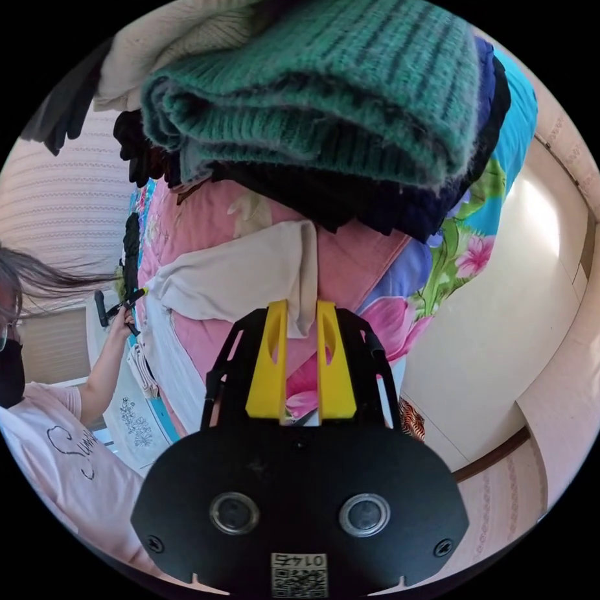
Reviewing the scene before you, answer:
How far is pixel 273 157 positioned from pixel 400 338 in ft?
0.69

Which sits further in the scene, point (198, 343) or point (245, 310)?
point (198, 343)

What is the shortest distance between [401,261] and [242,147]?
15.6 cm

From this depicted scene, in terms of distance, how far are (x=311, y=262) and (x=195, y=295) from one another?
0.26m

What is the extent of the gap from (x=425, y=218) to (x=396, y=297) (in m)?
0.09

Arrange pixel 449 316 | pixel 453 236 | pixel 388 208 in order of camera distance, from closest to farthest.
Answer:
pixel 388 208, pixel 453 236, pixel 449 316

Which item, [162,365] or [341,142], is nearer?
[341,142]

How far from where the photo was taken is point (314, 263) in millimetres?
184

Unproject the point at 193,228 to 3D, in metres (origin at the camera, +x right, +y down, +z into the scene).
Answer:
(-0.224, -0.150, 0.327)

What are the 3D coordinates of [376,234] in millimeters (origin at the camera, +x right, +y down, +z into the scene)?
(68, -58, 148)

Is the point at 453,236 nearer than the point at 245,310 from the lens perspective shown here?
Yes

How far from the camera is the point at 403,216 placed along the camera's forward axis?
9.9 centimetres

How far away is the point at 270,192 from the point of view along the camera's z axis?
115 mm

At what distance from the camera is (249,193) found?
224mm

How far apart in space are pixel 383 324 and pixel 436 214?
0.12 meters

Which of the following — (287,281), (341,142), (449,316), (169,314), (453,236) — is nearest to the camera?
(341,142)

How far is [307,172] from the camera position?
9.7cm

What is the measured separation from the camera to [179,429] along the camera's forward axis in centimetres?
69.4

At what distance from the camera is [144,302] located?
0.64 m

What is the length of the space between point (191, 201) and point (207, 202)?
0.297 ft

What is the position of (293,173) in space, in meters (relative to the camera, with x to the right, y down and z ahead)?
(-0.004, -0.080, 0.099)

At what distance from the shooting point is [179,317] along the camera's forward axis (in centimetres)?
39.5

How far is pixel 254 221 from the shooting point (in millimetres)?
227
